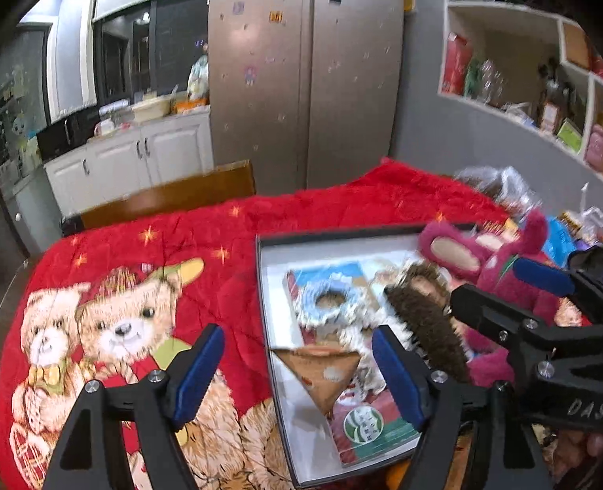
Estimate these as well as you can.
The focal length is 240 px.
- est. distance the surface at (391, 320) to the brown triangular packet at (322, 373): 8.2 centimeters.
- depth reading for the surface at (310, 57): 82.0 centimeters.
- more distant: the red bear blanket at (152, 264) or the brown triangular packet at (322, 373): The red bear blanket.
